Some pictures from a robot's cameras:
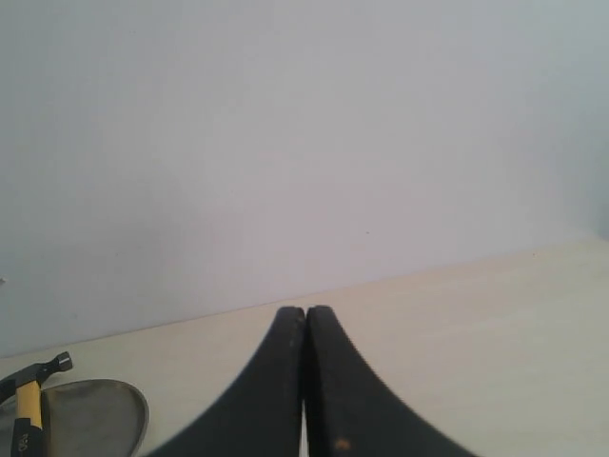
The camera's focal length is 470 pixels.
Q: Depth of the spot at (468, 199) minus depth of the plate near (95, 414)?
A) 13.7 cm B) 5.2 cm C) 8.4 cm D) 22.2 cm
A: A
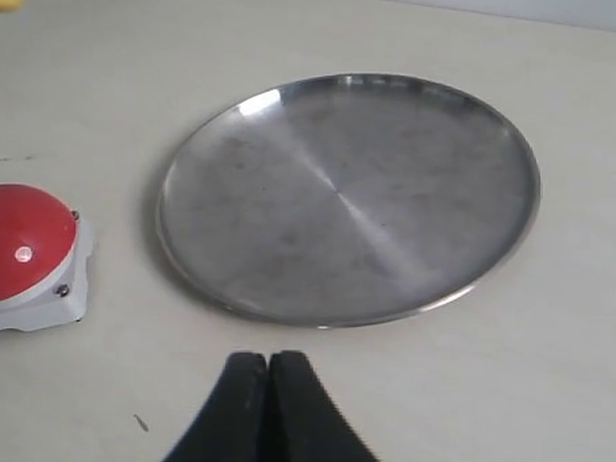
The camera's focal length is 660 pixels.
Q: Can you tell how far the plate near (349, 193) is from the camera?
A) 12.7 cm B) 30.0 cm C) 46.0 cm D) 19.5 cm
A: C
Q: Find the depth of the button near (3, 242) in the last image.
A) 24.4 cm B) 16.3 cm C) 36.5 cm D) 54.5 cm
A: C
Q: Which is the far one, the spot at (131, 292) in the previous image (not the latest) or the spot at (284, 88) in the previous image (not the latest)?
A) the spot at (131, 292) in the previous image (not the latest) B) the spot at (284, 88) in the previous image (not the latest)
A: A
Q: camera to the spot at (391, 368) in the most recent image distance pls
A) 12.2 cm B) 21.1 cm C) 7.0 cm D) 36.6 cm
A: D
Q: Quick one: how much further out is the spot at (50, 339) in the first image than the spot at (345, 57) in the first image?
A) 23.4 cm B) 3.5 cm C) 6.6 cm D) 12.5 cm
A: D
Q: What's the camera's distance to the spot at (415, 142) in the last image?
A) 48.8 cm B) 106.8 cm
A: A
